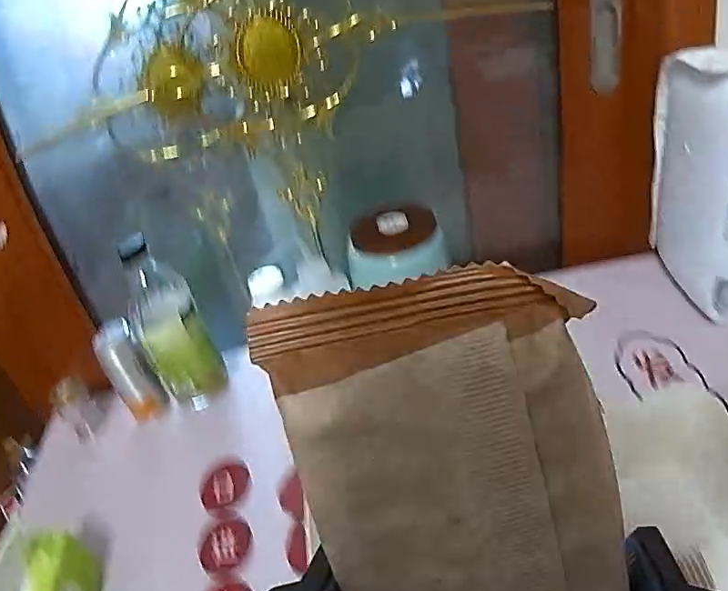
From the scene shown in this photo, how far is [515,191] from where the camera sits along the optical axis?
64.7 centimetres

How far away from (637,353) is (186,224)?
51.7 cm

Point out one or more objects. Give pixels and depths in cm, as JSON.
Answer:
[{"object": "brown paper snack packet", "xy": [463, 535], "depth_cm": 8.5}, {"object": "green tissue box", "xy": [40, 585], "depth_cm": 37.7}, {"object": "white storage bin", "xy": [727, 509], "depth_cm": 33.3}]

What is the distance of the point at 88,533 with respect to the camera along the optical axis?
1.638 feet

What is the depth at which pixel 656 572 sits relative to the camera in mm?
77

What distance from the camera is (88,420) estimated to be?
617 millimetres

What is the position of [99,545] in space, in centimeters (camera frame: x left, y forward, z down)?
(28.1, 48.1, 23.2)

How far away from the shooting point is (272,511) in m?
0.47

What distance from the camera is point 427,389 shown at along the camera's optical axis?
0.09m

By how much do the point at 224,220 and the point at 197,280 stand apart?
83 millimetres

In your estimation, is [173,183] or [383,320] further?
[173,183]

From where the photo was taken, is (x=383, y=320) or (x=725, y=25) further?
(x=725, y=25)

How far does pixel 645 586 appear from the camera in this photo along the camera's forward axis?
0.254 feet

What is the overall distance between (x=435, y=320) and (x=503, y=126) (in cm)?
56.3

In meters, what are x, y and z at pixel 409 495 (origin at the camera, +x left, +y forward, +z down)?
(-0.007, 0.088, 0.033)

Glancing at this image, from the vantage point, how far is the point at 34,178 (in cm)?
54.9

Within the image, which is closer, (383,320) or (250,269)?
(383,320)

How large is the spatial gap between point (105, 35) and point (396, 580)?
594 millimetres
